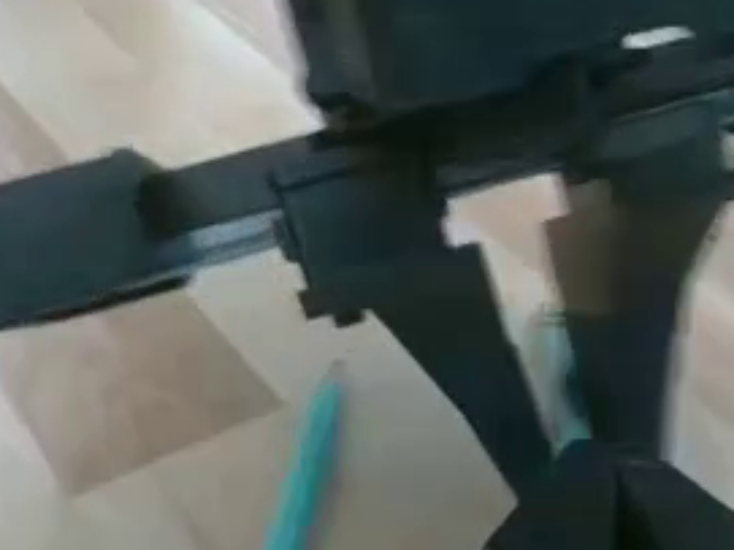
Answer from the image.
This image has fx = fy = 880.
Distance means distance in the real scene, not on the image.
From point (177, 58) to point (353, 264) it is 210 millimeters.
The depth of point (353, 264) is 145 millimeters.
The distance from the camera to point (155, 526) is 172 millimeters.
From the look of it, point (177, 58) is 331 millimeters from the camera.
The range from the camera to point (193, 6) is 370 millimeters.
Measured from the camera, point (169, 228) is 143 millimeters away.
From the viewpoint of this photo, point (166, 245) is 142 millimeters away.
